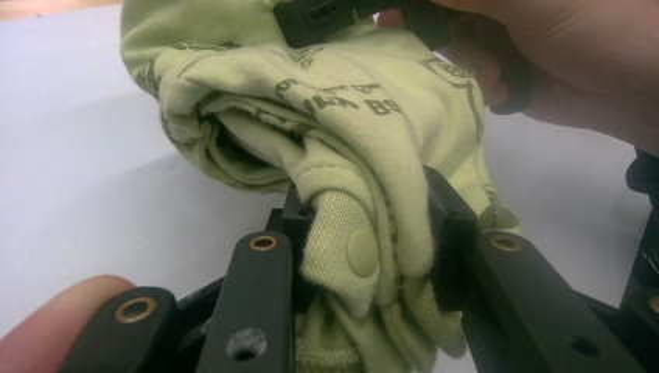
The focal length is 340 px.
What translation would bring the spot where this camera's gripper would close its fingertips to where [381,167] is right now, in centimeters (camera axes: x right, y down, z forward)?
(0.2, -0.7, -3.2)

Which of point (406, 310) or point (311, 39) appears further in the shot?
point (311, 39)

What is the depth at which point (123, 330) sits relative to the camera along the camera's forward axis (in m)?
0.053

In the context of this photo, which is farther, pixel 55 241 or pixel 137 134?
pixel 137 134

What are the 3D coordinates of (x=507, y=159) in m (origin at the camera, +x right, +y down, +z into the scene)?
(0.145, -0.023, 0.274)

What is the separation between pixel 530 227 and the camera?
0.755 feet

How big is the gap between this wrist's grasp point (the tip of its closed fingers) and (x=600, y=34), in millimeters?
118

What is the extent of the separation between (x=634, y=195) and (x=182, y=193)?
0.341 metres

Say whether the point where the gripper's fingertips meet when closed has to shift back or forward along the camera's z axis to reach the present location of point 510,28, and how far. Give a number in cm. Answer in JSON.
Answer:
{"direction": "forward", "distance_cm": 3.5}

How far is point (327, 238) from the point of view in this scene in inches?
2.91

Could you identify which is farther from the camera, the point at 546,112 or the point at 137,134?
the point at 137,134

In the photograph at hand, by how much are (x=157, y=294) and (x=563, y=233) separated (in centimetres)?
25.6

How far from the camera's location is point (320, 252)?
2.86 inches

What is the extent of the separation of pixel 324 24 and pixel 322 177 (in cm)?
12.0

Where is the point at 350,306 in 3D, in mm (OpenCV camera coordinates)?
(5, 27, 75)

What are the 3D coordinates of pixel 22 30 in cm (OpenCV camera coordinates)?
(-27.3, -13.9, 29.9)

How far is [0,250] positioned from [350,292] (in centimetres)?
19.1

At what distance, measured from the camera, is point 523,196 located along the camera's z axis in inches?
9.77

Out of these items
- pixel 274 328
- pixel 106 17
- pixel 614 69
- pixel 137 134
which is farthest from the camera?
pixel 106 17

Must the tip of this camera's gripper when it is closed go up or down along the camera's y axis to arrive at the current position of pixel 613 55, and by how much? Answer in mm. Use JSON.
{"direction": "up", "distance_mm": 56}

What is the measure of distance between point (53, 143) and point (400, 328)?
0.245 meters

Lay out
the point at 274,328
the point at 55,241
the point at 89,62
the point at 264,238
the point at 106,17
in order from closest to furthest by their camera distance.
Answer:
the point at 274,328
the point at 264,238
the point at 55,241
the point at 89,62
the point at 106,17

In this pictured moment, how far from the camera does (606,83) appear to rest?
14.8 cm

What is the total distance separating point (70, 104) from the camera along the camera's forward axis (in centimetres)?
24.4

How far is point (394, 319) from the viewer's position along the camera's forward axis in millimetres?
83

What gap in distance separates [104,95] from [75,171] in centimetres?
8.1

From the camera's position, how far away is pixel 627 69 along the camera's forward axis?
138 millimetres
